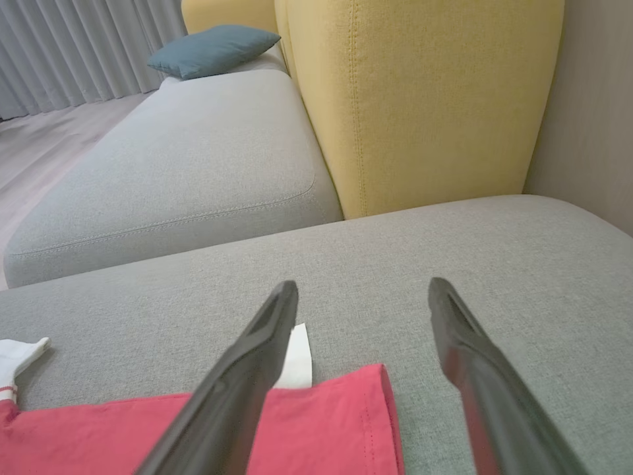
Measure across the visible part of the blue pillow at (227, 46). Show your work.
Real size: about 51.5 cm
Endpoints: (158, 69), (271, 32)
Size in the image = sqrt((271 - 158)^2 + (69 - 32)^2) = 119 px
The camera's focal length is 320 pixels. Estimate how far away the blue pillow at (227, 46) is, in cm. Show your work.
Depth = focal length * real size / size in the image = 320 * 51.5 / 119 = 138.5 cm
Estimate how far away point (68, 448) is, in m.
0.193
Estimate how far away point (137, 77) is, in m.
2.917
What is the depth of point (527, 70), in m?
0.412
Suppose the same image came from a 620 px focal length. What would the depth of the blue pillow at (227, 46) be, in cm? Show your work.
Depth = focal length * real size / size in the image = 620 * 51.5 / 119 = 268.3 cm
